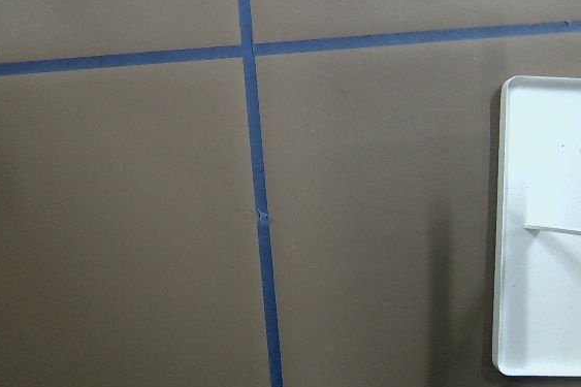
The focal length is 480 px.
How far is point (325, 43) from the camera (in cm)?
38.9
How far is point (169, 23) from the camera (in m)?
0.39
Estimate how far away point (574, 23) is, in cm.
39.6
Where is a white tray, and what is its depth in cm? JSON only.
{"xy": [538, 216], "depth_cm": 39.2}
